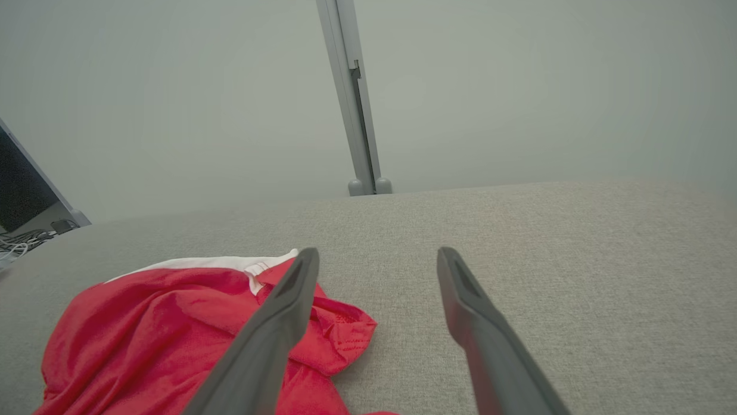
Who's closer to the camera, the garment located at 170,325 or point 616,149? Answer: Going with the garment located at 170,325.
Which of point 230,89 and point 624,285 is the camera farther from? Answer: I think point 230,89.
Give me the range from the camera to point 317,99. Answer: Maybe 26.6 in.
